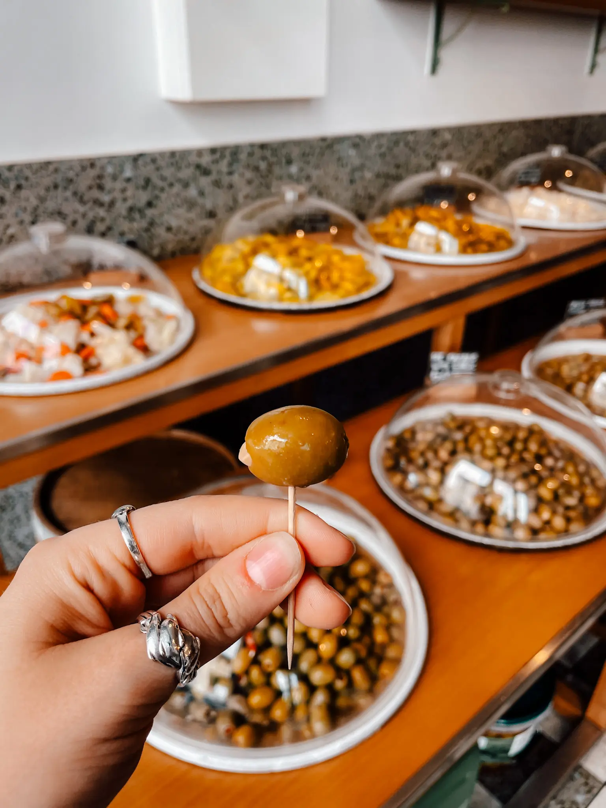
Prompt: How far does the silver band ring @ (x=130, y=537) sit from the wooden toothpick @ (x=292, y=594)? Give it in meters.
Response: Around 0.050 m.

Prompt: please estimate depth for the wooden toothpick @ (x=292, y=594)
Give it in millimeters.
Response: Around 220 mm.

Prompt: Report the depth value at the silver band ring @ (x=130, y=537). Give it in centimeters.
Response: Around 23.2 cm.

